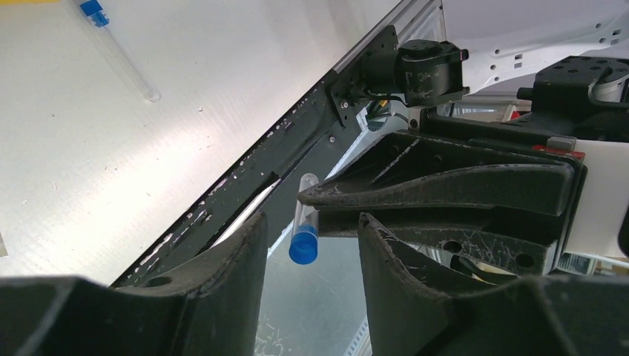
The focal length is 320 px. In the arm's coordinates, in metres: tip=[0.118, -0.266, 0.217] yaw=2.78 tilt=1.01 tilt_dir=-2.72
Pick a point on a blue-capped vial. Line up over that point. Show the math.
Blue-capped vial: pixel (304, 241)
Going straight down, the gripper lands at: (140, 162)
Gap right in the image ≈ -0.010 m (as if seen from straight overhead; perspective puts the point's pixel right of the landing spot)
Gap up in the image ≈ -0.008 m
Image right, in the arm's axes = (cos(yaw), sin(yaw)) = (cos(2.78), sin(2.78)) = (-0.935, 0.354)
Image up, in the arm's axes = (-sin(yaw), cos(yaw)) = (-0.354, -0.935)
Move = gap right × image right + gap up × image up = -0.010 × (-0.935, 0.354) + (-0.008) × (-0.354, -0.935) = (0.012, 0.004) m
Target = tip + move = (0.118, -0.266) + (0.012, 0.004) = (0.130, -0.262) m
Distance to move = √(0.012² + 0.004²) = 0.013 m
Lined up already (within 0.02 m)? 0.013 < 0.02, so yes
